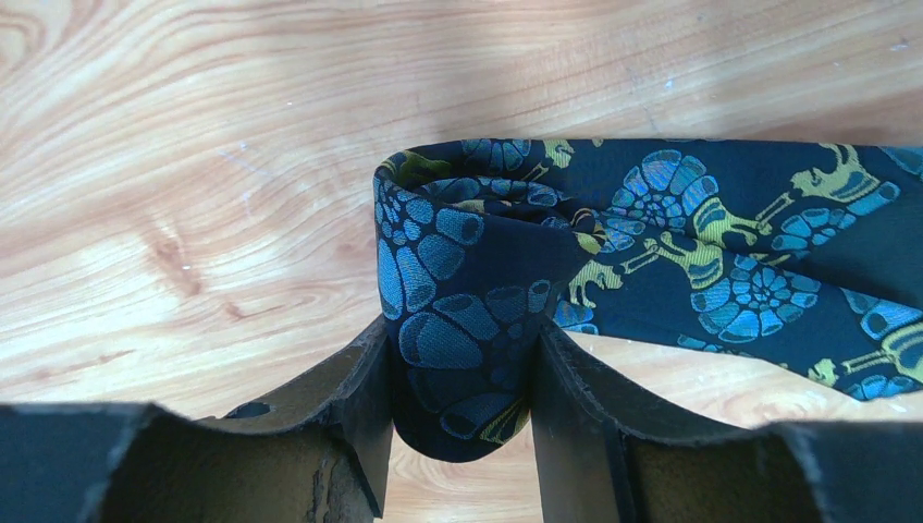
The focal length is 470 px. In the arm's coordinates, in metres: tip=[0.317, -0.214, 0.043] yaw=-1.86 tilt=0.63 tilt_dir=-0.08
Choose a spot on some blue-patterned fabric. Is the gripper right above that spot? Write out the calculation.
Blue-patterned fabric: at (642, 240)
Spot straight below the gripper: (465, 320)
Offset right in the picture ≈ 0.055 m
Offset up in the picture ≈ 0.025 m
Picture right, in the arm's axes = (cos(yaw), sin(yaw)) = (cos(-1.86), sin(-1.86)) = (-0.285, -0.958)
Picture up, in the arm's axes = (-sin(yaw), cos(yaw)) = (0.958, -0.285)
Move = offset right × picture right + offset up × picture up = 0.055 × (-0.285, -0.958) + 0.025 × (0.958, -0.285) = (0.008, -0.060) m
New position = tip + move = (0.317, -0.214) + (0.008, -0.060) = (0.325, -0.274) m
Length of the move = √(0.008² + (-0.060)²) = 0.061 m
Lined up (within 0.02 m)? 0.061 ≥ 0.02, so no
